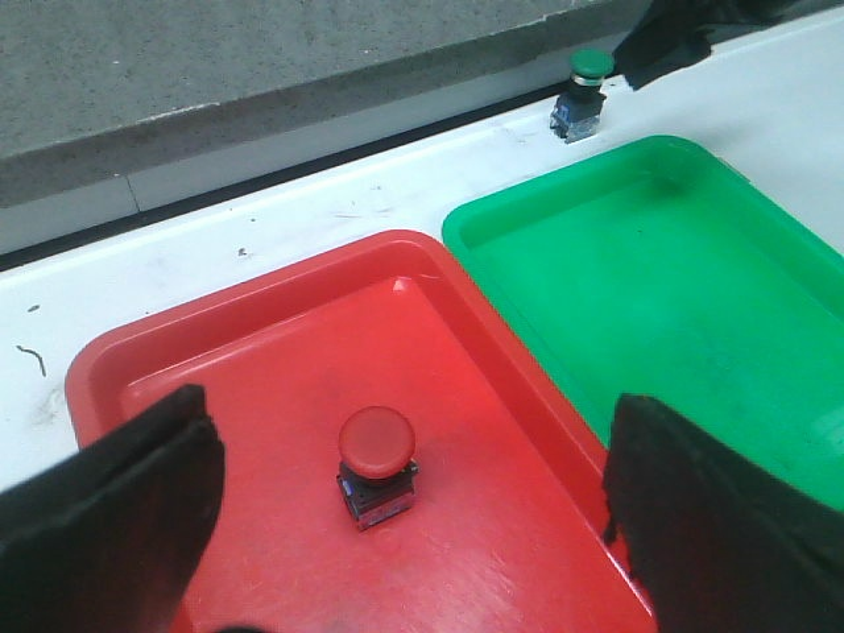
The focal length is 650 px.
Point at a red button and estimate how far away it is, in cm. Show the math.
Pixel: (376, 438)
Endpoints: (339, 443), (414, 443)
Apparent span = 414 - 339 = 75 px
Actual span ~ 3.7 cm
Distance from the camera = focal length * actual span / apparent span = 650 * 3.7 / 75 = 32.1 cm
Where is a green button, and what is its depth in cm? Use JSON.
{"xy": [594, 65], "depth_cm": 57.4}
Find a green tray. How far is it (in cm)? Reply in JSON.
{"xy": [646, 273], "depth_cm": 50.0}
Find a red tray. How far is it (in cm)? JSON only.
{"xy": [376, 322], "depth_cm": 46.0}
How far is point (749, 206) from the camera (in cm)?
53.5
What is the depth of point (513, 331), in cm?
43.2
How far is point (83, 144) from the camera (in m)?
0.436
